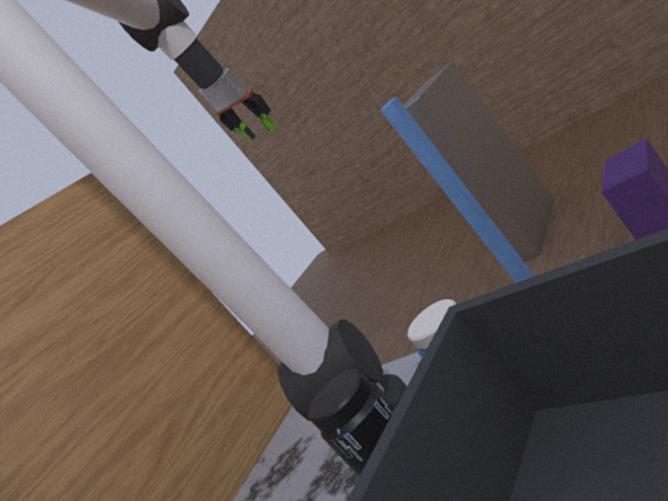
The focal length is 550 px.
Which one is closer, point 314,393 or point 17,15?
point 17,15

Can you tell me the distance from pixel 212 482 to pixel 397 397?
0.317 meters

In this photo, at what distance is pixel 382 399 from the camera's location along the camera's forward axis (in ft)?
1.426

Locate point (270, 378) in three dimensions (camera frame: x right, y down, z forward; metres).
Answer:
(-0.103, 0.205, 0.873)

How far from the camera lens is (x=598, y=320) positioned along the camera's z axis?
39.1 centimetres

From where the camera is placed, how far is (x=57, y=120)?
0.493 meters

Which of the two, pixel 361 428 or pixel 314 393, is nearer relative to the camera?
pixel 361 428

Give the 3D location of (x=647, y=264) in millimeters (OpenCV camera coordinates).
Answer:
(198, 9, 350)

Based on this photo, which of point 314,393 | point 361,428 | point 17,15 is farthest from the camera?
point 314,393

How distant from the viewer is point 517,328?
1.416ft

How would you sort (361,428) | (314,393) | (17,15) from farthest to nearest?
(314,393) → (17,15) → (361,428)

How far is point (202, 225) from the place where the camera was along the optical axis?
53.5 cm

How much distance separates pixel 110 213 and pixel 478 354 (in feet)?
1.930

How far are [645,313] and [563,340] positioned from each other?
64 millimetres

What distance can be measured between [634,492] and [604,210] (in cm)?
243.5

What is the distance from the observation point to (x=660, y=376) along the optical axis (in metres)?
0.393

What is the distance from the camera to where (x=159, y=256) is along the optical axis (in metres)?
0.830

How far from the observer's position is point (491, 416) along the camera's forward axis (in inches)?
17.13

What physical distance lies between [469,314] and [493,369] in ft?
0.174

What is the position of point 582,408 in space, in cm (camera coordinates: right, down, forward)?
(19.9, 12.7, 44.0)

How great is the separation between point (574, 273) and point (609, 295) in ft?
0.089

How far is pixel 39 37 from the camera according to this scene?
0.486 meters
